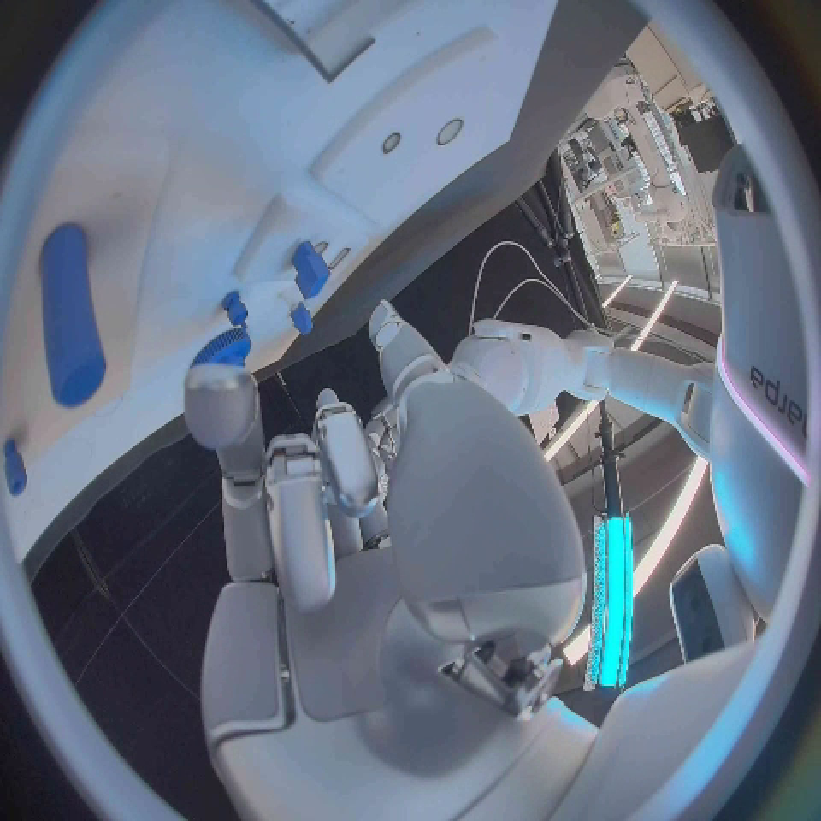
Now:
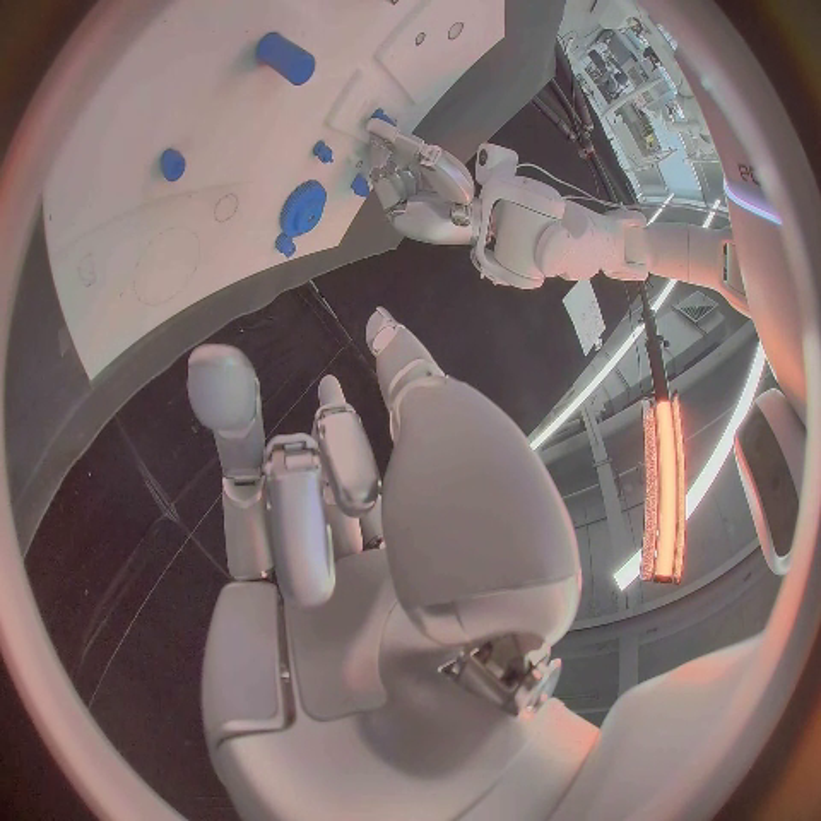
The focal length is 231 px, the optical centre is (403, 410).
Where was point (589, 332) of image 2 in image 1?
[544, 424]
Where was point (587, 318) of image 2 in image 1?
[543, 410]
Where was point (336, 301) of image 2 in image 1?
[288, 376]
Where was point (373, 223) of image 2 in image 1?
[325, 328]
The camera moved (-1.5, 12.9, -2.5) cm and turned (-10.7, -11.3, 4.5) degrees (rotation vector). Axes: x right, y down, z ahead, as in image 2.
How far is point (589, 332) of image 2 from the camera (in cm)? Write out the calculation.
Match in image 1: (544, 424)
Lens distortion: too large to triangulate
Depth by eye ≈ 99.9 cm
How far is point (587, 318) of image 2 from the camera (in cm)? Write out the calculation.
Match in image 1: (543, 410)
Lens distortion: too large to triangulate
Depth by eye ≈ 97.7 cm
